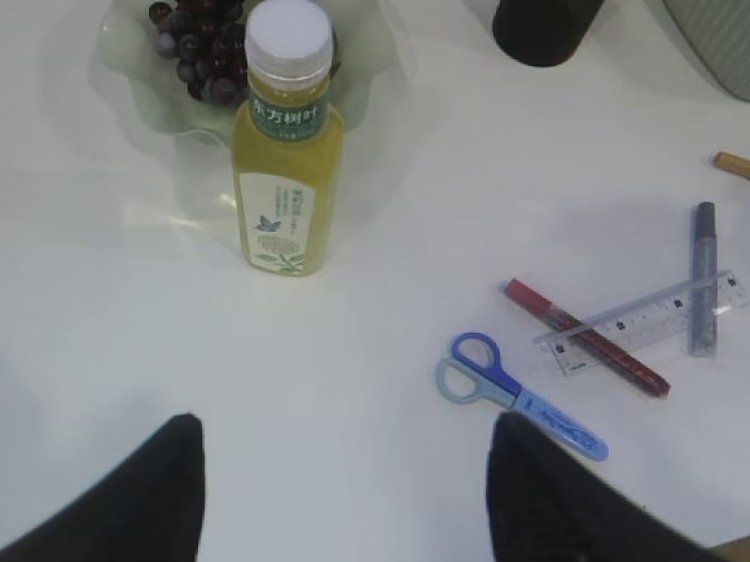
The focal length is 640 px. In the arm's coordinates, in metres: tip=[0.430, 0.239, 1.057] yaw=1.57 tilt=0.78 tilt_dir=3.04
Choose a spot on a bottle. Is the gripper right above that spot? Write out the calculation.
Bottle: pixel (288, 135)
Going straight down, the gripper lands at: (293, 529)
Gap right in the picture ≈ -0.015 m
Gap up in the picture ≈ 0.182 m
Picture right, in the arm's axes = (cos(yaw), sin(yaw)) = (cos(1.57), sin(1.57)) = (0.001, 1.000)
Picture up, in the arm's axes = (-sin(yaw), cos(yaw)) = (-1.000, 0.001)
Move = gap right × picture right + gap up × picture up = -0.015 × (0.001, 1.000) + 0.182 × (-1.000, 0.001) = (-0.182, -0.015) m
Goal = tip + move = (0.430, 0.239) + (-0.182, -0.015) = (0.248, 0.224) m
Length of the move = √((-0.182)² + (-0.015)²) = 0.183 m
Lined up (within 0.02 m)? 0.183 ≥ 0.02, so no
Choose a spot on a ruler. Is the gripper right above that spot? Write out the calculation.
Ruler: pixel (656, 316)
Going straight down, the gripper lands at: (293, 529)
Gap right in the picture ≈ 0.256 m
Gap up in the picture ≈ 0.148 m
Picture right, in the arm's axes = (cos(yaw), sin(yaw)) = (cos(1.57), sin(1.57)) = (0.001, 1.000)
Picture up, in the arm's axes = (-sin(yaw), cos(yaw)) = (-1.000, 0.001)
Move = gap right × picture right + gap up × picture up = 0.256 × (0.001, 1.000) + 0.148 × (-1.000, 0.001) = (-0.148, 0.256) m
Goal = tip + move = (0.430, 0.239) + (-0.148, 0.256) = (0.282, 0.495) m
Length of the move = √((-0.148)² + 0.256²) = 0.296 m
Lined up (within 0.02 m)? 0.296 ≥ 0.02, so no
